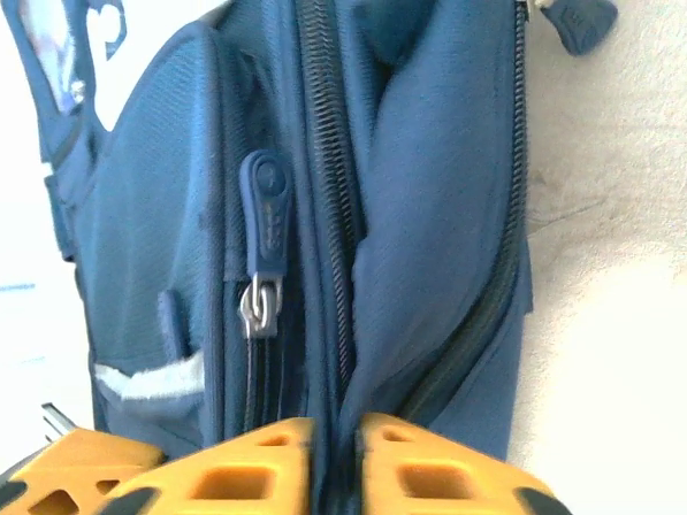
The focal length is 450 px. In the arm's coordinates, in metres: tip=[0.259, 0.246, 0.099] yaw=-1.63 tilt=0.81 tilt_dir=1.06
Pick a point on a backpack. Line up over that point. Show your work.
Backpack: at (338, 250)
Going straight down, the gripper lands at: (353, 440)
Gap right in the picture ≈ -0.006 m
Gap up in the picture ≈ 0.041 m
Picture right, in the arm's axes = (cos(yaw), sin(yaw)) = (cos(-1.63), sin(-1.63)) = (-0.059, -0.998)
Picture up, in the arm's axes = (-sin(yaw), cos(yaw)) = (0.998, -0.059)
Move = gap right × picture right + gap up × picture up = -0.006 × (-0.059, -0.998) + 0.041 × (0.998, -0.059) = (0.041, 0.004) m
Target = tip + move = (0.259, 0.246) + (0.041, 0.004) = (0.300, 0.250) m
Length of the move = √(0.041² + 0.004²) = 0.041 m
Lined up before the move (within 0.02 m)? 0.041 ≥ 0.02, so no
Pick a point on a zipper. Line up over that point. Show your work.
Zipper: at (471, 338)
Going straight down, the gripper lands at: (353, 440)
Gap right in the picture ≈ 0.005 m
Gap up in the picture ≈ 0.015 m
Picture right, in the arm's axes = (cos(yaw), sin(yaw)) = (cos(-1.63), sin(-1.63)) = (-0.059, -0.998)
Picture up, in the arm's axes = (-sin(yaw), cos(yaw)) = (0.998, -0.059)
Move = gap right × picture right + gap up × picture up = 0.005 × (-0.059, -0.998) + 0.015 × (0.998, -0.059) = (0.015, -0.006) m
Target = tip + move = (0.259, 0.246) + (0.015, -0.006) = (0.274, 0.240) m
Length of the move = √(0.015² + (-0.006)²) = 0.016 m
Lined up before the move (within 0.02 m)? 0.016 < 0.02, so yes
